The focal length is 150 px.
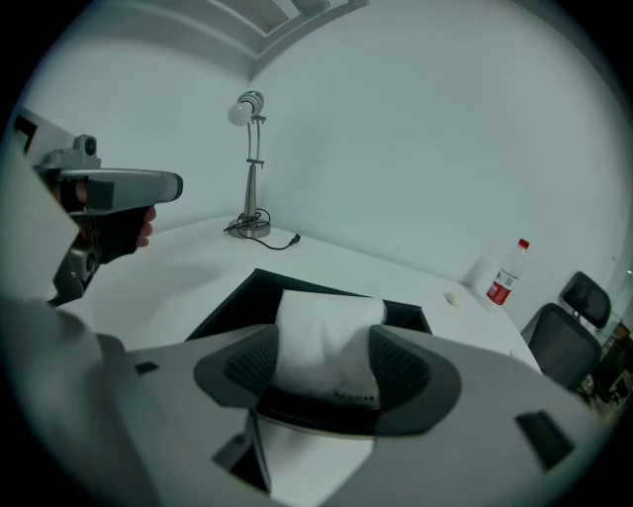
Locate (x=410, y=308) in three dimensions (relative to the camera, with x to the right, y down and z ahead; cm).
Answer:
(10.9, 6.8, 15.6)

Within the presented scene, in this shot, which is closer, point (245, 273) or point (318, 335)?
point (318, 335)

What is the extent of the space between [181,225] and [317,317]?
28.50 inches

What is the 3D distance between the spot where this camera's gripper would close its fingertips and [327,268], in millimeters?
276

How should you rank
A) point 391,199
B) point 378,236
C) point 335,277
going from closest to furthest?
point 335,277 < point 391,199 < point 378,236

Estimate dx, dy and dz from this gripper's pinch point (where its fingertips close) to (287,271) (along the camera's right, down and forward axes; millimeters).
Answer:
(-68, -6, 236)

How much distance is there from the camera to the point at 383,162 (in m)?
0.402

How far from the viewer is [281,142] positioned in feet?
1.661

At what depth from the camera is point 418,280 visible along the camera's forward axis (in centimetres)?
39.1

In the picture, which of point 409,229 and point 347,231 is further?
point 347,231

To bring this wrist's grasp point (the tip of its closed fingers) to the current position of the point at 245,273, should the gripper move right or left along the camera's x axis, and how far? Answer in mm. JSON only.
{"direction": "left", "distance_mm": 156}

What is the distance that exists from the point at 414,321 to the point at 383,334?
0.115 meters

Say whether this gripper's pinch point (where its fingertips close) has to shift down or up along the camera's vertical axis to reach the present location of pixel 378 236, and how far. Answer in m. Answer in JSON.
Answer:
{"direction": "up", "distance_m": 0.106}

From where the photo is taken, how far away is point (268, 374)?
78 millimetres

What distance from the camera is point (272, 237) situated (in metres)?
0.508

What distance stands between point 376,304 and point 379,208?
0.421 meters

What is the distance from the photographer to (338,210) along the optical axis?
1.674ft

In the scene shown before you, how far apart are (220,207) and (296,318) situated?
0.760m

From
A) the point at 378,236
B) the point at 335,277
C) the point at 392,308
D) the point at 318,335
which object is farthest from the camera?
the point at 378,236

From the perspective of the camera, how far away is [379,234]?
481 mm

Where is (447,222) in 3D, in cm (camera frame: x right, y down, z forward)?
(39.8, -9.1, 37.7)

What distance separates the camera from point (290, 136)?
0.485 m

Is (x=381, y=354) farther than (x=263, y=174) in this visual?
No

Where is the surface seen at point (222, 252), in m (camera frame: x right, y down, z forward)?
(-0.268, 0.001, 0.370)

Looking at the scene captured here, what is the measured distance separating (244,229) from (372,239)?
431 mm

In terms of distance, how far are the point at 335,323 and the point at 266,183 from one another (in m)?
0.645

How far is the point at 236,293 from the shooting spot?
5.33 inches
